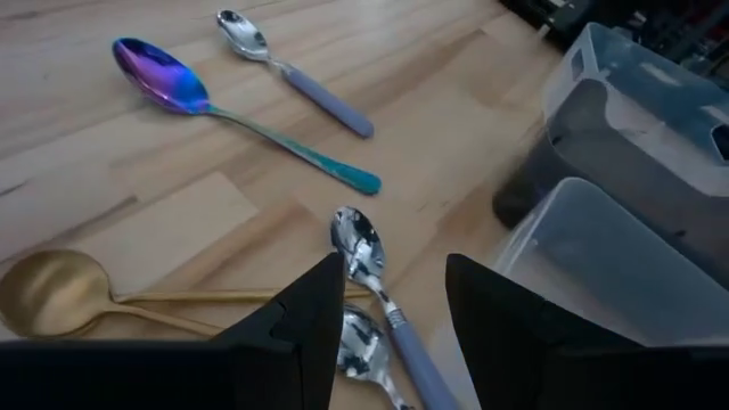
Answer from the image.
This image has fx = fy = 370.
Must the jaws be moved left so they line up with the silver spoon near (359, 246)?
Yes
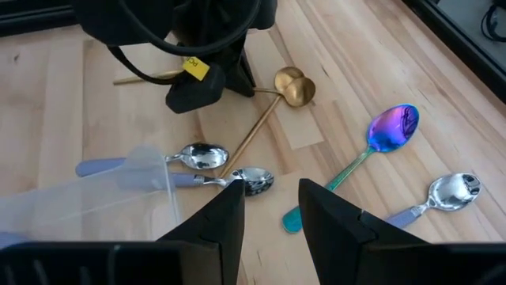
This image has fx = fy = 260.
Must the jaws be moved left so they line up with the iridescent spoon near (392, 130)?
No
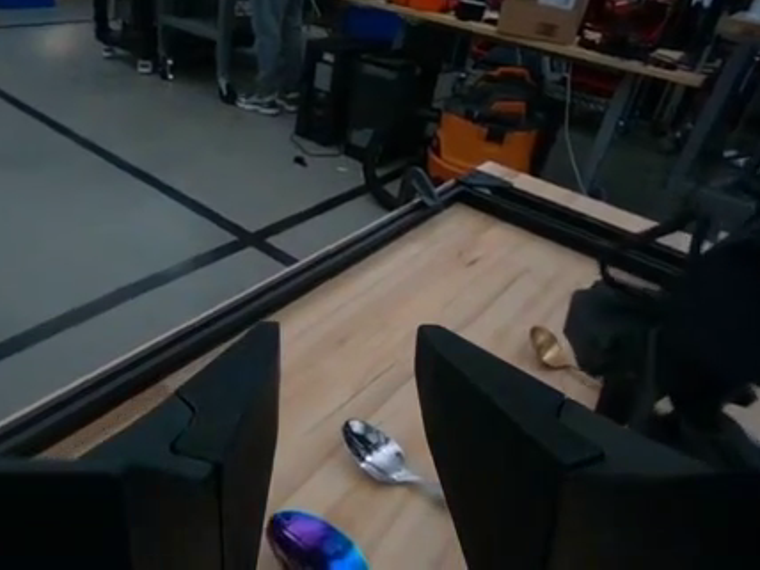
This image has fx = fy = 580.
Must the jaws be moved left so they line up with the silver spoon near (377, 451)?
No
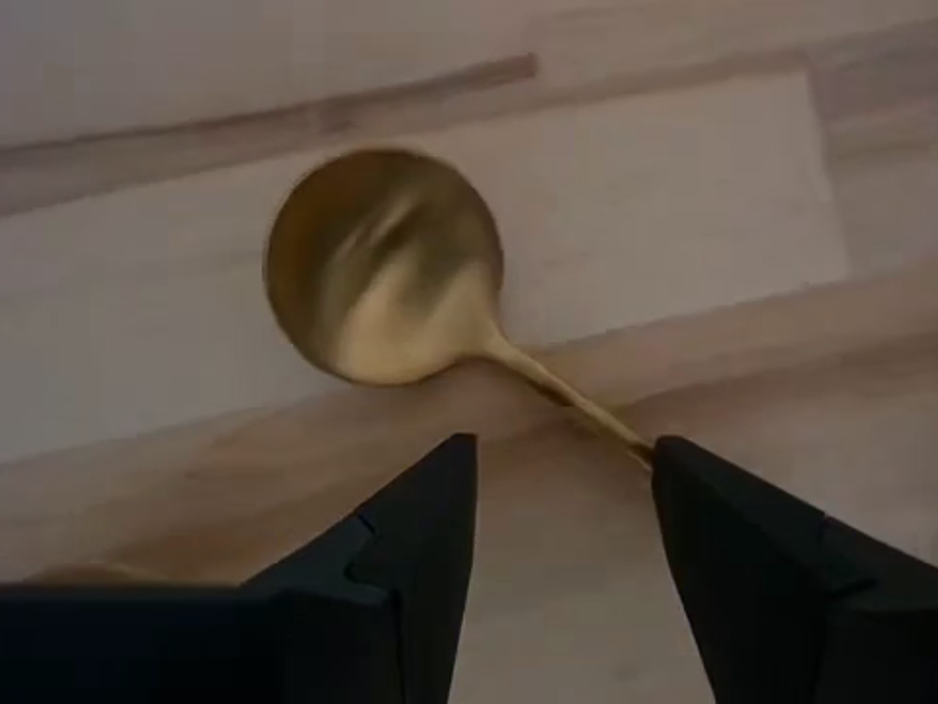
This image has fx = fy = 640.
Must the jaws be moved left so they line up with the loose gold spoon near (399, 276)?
Yes
